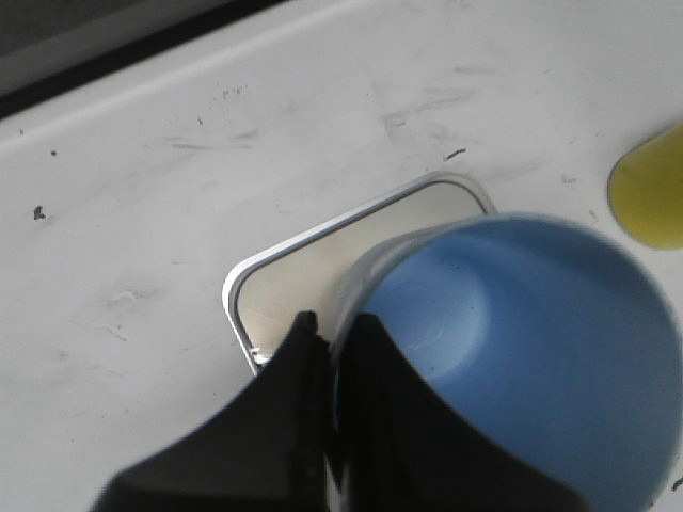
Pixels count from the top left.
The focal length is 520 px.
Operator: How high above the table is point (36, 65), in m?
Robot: 0.020
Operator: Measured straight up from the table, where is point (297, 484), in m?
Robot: 0.227
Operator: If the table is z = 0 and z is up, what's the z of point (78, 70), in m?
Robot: 0.000
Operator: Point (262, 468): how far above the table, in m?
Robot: 0.224
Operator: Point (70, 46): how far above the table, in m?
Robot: 0.025
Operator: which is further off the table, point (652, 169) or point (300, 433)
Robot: point (300, 433)
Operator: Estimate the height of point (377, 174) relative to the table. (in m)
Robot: 0.000
